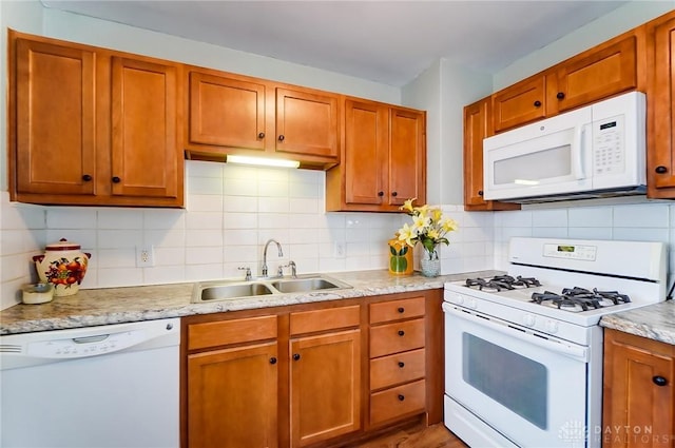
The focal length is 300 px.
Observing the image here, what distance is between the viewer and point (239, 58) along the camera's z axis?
2.13 metres

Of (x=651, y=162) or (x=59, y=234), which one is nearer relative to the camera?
(x=651, y=162)

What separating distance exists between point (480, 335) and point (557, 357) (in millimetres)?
407

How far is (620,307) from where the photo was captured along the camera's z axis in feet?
4.39

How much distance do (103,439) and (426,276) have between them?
6.24 feet

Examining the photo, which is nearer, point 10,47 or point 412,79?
point 10,47

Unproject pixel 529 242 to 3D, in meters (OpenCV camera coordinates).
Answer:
(1.28, 0.13, 2.03)

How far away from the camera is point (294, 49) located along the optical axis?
2.11 meters

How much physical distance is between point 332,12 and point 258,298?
5.40ft

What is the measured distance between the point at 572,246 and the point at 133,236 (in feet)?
8.59

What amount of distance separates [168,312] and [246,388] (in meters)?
0.53

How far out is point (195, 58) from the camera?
2.01 m

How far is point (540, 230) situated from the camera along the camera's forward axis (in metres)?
2.12

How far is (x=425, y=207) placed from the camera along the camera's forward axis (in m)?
2.11

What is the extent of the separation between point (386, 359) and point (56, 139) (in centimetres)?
208

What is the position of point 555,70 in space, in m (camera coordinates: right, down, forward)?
(1.23, -0.87, 1.72)

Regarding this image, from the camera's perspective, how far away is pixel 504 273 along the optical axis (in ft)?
7.61

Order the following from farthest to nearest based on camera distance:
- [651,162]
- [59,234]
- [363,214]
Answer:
[363,214]
[59,234]
[651,162]

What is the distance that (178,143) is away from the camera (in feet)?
5.48

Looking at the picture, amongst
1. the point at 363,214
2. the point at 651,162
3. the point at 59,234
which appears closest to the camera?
the point at 651,162

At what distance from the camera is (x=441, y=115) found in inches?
88.9

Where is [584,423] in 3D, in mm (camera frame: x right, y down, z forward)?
(1004, 810, 1238)
